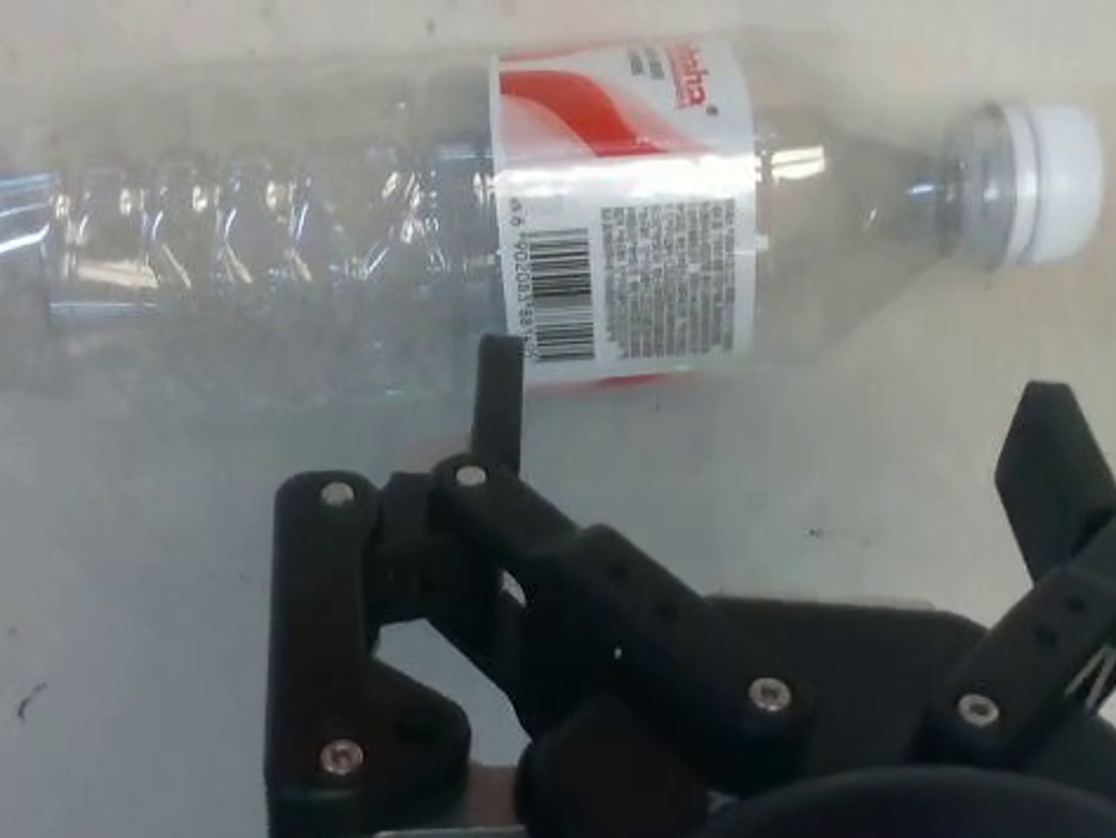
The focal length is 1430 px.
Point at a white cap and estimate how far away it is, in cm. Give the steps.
Location: (1055, 140)
Endpoints: (1050, 107), (1055, 260)
Size in the image = sqrt((1055 - 1050)^2 + (260 - 107)^2) = 153 px
Real size: about 3.0 cm
Depth = focal length * real size / size in the image = 1430 * 3.0 / 153 = 28.0 cm
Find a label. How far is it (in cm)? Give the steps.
Location: (622, 142)
Endpoints: (616, 47), (641, 375)
Size in the image = sqrt((641 - 616)^2 + (375 - 47)^2) = 329 px
Real size: about 6.3 cm
Depth = focal length * real size / size in the image = 1430 * 6.3 / 329 = 27.4 cm
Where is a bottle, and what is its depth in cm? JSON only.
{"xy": [307, 234], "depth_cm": 32.8}
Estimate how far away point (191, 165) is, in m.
0.315
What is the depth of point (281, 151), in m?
0.317
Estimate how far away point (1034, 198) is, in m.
0.286
